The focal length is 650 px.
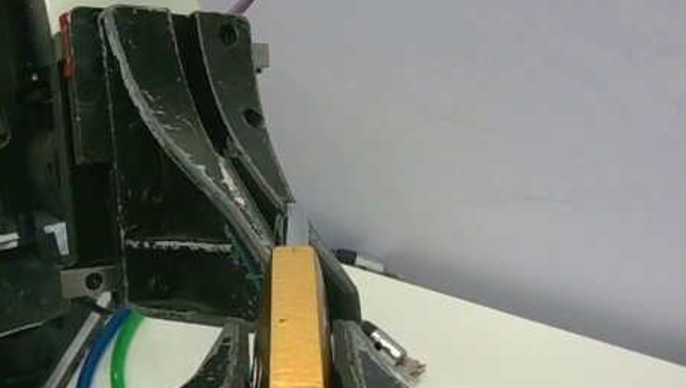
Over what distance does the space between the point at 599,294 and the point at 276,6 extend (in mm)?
517

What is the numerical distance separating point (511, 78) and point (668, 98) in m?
0.155

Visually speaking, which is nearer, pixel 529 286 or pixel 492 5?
pixel 492 5

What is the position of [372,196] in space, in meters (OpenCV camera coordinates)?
(0.034, 0.005, 0.782)

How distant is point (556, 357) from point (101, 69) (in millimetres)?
678

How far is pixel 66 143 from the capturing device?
0.691 ft

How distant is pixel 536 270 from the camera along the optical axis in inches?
31.72

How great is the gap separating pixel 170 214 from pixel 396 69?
521mm

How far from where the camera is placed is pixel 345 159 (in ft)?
2.496

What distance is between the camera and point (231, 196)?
181 millimetres

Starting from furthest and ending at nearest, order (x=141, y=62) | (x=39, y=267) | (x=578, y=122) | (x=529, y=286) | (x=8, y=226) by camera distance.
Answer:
(x=529, y=286) > (x=578, y=122) > (x=39, y=267) > (x=8, y=226) > (x=141, y=62)

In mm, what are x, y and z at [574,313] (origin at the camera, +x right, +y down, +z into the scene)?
(295, 155, 833)

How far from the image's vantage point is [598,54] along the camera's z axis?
66.3cm

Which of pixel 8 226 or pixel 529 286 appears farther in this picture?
pixel 529 286

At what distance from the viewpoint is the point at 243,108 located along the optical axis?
214 millimetres

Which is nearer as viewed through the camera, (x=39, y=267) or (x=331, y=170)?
(x=39, y=267)

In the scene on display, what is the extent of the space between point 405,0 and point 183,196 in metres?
0.505

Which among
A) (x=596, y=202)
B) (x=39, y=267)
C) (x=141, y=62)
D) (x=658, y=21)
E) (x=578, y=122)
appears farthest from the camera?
(x=596, y=202)

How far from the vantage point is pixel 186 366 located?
1.973 feet

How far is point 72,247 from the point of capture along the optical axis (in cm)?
21.6

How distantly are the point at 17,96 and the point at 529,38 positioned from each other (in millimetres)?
510

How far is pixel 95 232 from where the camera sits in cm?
21.6

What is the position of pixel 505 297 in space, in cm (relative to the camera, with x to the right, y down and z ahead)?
(20.7, 13.4, 83.5)
